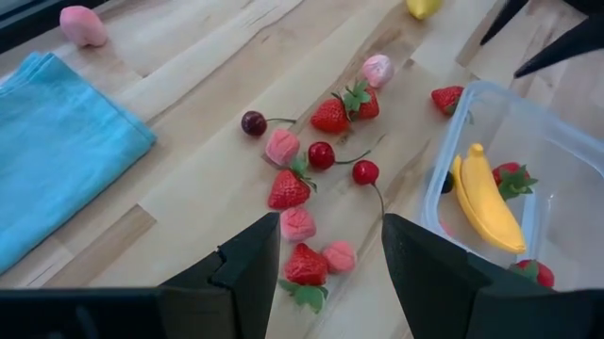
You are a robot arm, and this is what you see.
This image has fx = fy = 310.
What distance is the yellow banana from the robot's fingertips?
Answer: 0.213 meters
